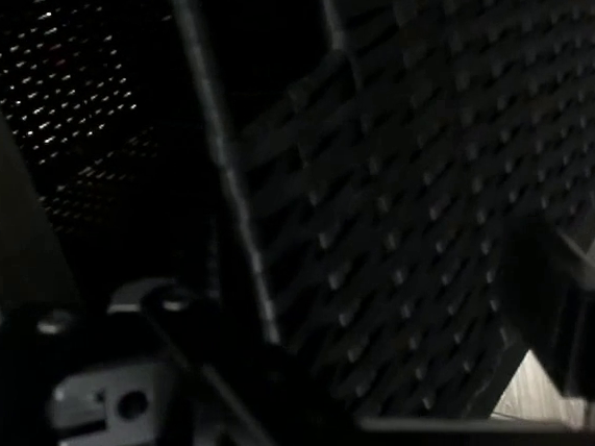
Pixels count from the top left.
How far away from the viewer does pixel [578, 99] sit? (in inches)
Looks like 11.5 in.
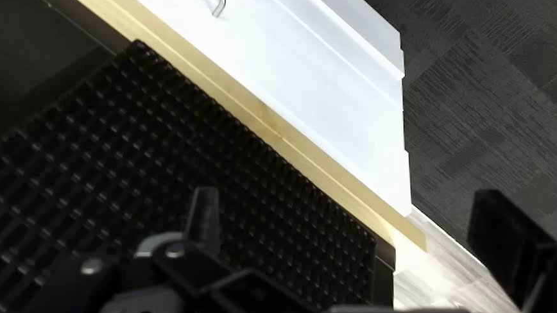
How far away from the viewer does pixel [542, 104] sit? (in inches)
Looks like 51.5 in.
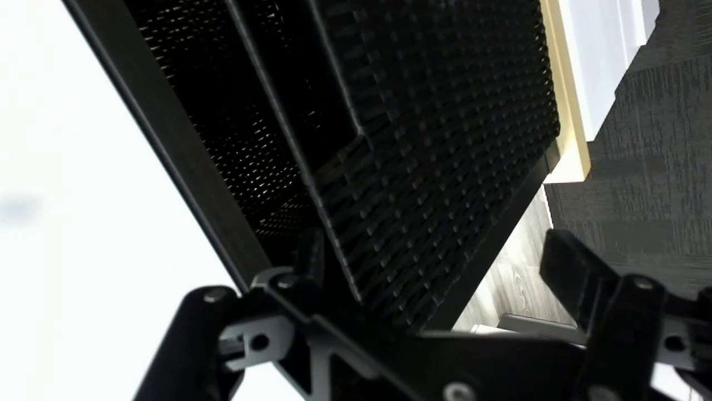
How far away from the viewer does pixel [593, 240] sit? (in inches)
Looks like 56.2 in.
